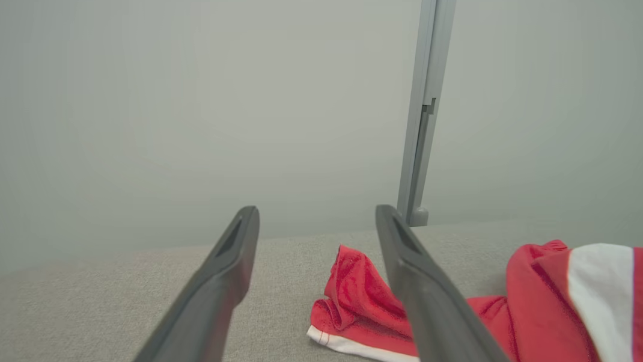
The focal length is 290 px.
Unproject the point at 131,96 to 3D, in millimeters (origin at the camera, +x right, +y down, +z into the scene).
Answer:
(-344, -153, 537)

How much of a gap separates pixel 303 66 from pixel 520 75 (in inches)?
18.80

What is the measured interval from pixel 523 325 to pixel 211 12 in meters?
0.60

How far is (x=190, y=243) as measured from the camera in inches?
25.62

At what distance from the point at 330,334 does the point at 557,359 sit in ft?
0.48

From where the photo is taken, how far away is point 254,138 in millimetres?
597

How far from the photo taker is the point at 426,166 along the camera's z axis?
68.8cm

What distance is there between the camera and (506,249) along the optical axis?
0.34 m

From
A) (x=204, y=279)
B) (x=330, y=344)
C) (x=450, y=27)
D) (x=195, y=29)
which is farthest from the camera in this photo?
(x=450, y=27)

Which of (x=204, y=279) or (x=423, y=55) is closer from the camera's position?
(x=204, y=279)

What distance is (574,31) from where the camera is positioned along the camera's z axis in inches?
24.41

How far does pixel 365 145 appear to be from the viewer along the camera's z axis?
63.8 cm

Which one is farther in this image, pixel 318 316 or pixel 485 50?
pixel 485 50

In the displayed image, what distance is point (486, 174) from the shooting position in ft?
2.35

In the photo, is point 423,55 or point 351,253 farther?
point 423,55

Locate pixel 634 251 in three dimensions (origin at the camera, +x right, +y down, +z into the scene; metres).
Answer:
(0.198, 0.045, 0.174)

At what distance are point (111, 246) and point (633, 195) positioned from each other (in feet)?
4.50

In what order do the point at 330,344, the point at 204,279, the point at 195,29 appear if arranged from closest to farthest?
the point at 204,279
the point at 330,344
the point at 195,29

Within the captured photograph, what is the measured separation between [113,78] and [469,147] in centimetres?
73.9

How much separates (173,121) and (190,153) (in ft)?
0.22

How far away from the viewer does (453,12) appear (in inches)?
22.95

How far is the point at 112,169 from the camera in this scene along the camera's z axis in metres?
0.57

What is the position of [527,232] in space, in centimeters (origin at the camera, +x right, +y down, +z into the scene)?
(27.6, 6.9, 38.4)
